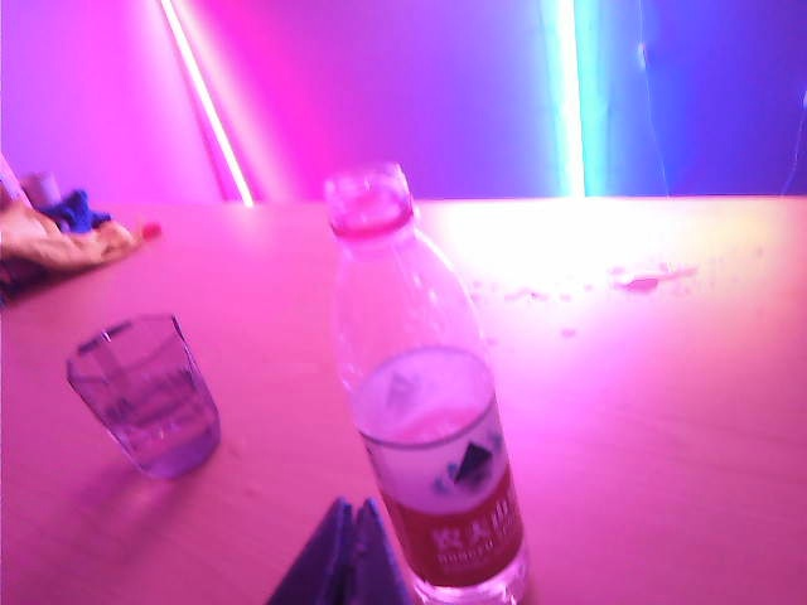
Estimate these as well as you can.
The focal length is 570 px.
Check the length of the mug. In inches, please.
~4.9 in
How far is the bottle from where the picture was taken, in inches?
~9.0 in
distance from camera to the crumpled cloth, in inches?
~36.4 in
